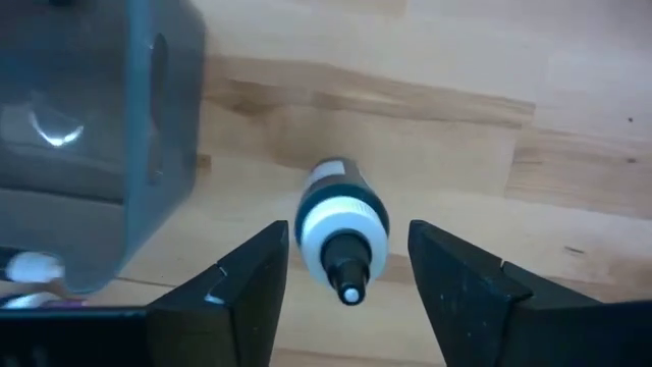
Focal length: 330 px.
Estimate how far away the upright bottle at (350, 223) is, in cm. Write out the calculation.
Real span ≈ 3.2 cm
Edges: (302, 258), (382, 202)
Apparent span = √((382 - 302)² + (258 - 202)²) = 98 px
Distance = focal length · real span / apparent span = 330 · 3.2 / 98 = 10.8 cm
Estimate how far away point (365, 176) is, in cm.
19.5
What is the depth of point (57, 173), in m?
0.195
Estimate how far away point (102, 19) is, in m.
0.178
